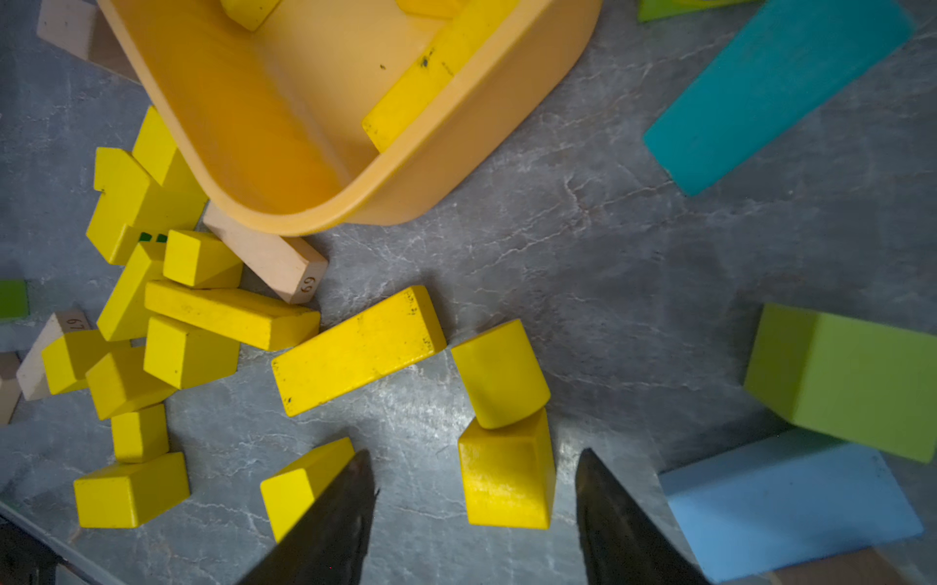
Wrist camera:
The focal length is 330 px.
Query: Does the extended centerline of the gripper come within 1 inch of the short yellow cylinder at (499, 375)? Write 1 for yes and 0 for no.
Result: 1
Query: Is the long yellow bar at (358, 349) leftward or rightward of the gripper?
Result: Confirmed: left.
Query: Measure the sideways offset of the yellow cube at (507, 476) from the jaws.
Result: 1.2 centimetres right, roughly.
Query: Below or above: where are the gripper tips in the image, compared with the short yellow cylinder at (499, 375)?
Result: In the image, the gripper tips are below the short yellow cylinder at (499, 375).
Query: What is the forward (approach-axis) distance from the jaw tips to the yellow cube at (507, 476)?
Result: That'd be 1.3 centimetres.
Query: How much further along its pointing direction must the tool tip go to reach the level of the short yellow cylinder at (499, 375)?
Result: 2.9 centimetres.
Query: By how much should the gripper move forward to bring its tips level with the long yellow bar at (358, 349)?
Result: About 6.0 centimetres, forward only.
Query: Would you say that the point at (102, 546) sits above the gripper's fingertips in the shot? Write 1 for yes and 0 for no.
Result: 0.
